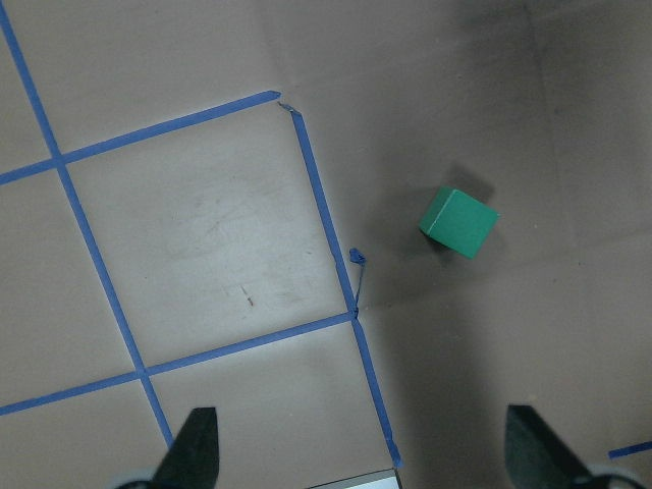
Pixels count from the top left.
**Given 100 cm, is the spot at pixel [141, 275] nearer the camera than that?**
Yes

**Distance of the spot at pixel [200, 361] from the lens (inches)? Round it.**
Estimated at 20 in.

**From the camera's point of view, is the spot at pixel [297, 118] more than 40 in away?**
No

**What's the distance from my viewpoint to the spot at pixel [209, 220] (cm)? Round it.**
Looks like 48 cm.

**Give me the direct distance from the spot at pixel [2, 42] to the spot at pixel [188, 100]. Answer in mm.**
They're about 182 mm apart.

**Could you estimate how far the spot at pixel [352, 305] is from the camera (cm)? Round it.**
It's about 50 cm away.

